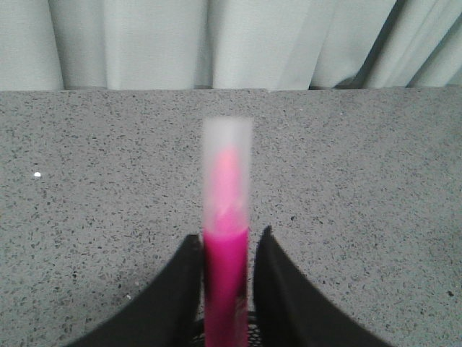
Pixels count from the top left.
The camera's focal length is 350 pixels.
The pen near (x=227, y=239) lies roughly 0.6 inches from the fingertips.
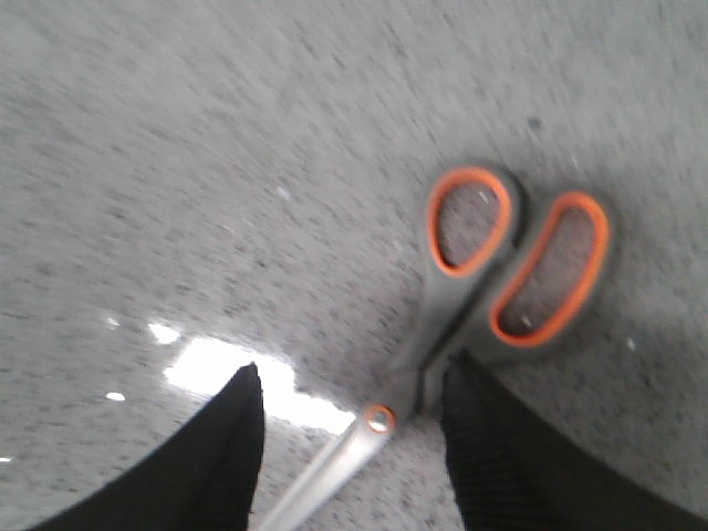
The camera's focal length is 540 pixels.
The orange pivot near (x=378, y=418) lies roughly 3.8 inches from the fingertips.
